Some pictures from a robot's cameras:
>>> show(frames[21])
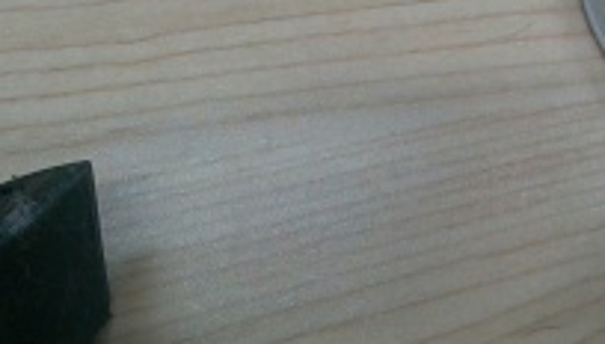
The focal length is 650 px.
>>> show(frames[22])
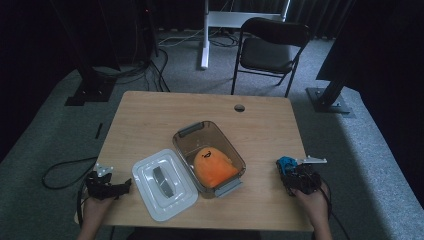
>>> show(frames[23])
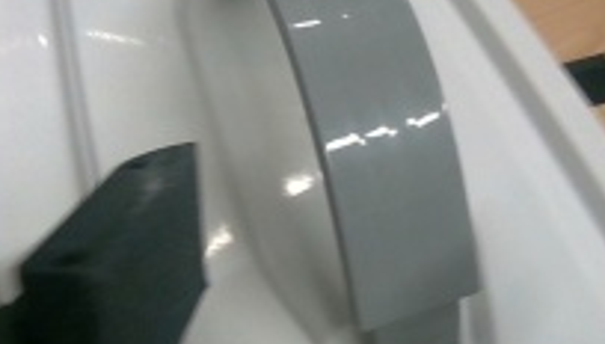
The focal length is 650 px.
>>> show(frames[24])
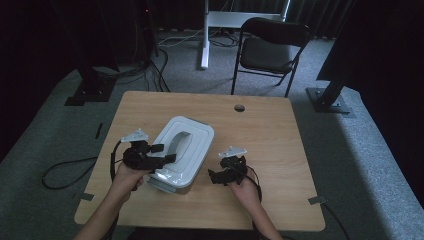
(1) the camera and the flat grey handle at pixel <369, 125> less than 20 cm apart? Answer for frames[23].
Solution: Yes.
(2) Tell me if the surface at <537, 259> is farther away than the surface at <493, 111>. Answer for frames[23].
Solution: No.
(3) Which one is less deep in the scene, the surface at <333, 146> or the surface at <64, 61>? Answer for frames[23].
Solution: The surface at <333, 146>.
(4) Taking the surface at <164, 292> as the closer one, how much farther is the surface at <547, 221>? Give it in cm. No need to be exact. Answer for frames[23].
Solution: 9 cm.
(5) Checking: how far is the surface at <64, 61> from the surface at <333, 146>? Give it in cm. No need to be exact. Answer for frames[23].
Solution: 8 cm.
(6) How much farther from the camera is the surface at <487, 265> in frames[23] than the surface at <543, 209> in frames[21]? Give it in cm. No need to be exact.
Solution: 5 cm.
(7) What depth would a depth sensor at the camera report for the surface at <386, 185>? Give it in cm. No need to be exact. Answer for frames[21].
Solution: 11 cm.
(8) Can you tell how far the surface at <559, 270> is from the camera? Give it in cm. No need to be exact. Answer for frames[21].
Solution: 10 cm.
